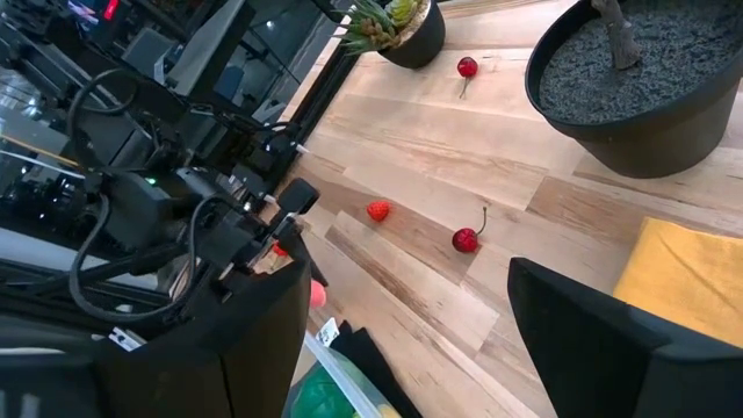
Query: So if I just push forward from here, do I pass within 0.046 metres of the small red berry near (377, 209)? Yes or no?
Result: No
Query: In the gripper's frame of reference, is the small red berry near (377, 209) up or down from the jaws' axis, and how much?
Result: It's 98 millimetres down.
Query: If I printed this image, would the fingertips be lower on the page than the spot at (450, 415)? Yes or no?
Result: No.
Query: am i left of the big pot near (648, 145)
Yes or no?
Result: Yes
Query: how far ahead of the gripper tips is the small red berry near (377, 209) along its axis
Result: Estimated 316 millimetres.
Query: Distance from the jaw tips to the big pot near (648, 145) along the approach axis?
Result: Estimated 129 millimetres.
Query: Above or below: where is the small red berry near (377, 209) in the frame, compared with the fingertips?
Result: The small red berry near (377, 209) appears above the fingertips in the frame.
